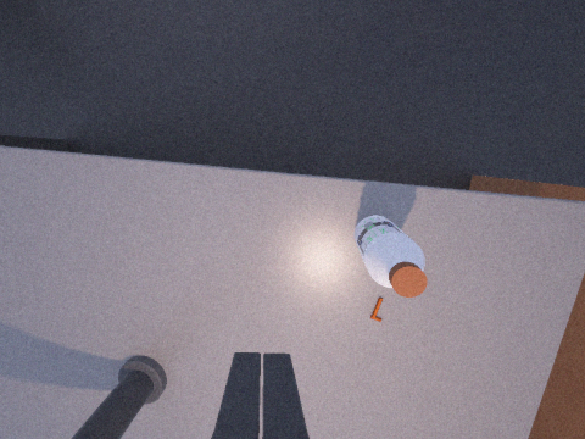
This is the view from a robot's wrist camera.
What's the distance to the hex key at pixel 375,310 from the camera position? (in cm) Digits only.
46.9
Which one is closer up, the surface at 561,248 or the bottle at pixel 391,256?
bottle at pixel 391,256
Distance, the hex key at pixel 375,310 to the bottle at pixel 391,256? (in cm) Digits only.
19.0
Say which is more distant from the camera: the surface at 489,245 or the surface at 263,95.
surface at 263,95
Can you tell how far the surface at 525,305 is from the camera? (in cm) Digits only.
45.7
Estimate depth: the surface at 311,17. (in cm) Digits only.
124.2
